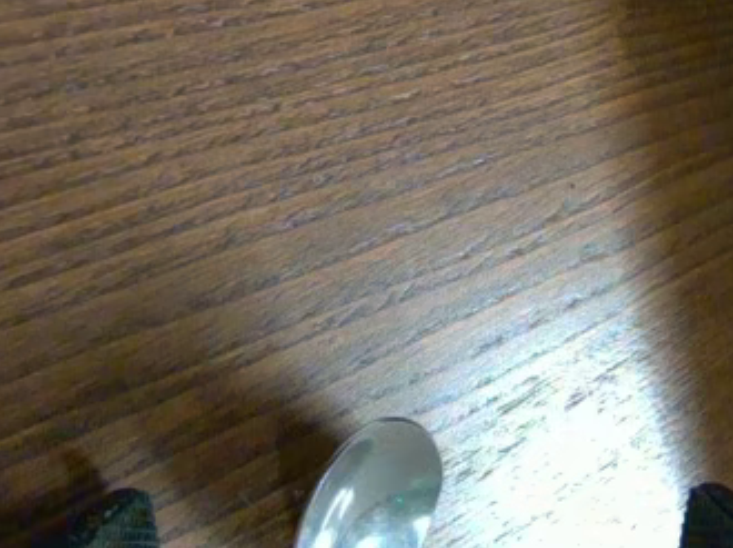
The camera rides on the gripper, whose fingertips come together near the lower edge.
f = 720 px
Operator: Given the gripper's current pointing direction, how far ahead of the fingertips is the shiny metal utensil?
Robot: 1.6 centimetres
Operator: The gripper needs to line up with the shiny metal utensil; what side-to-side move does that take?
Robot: left by 0.6 centimetres
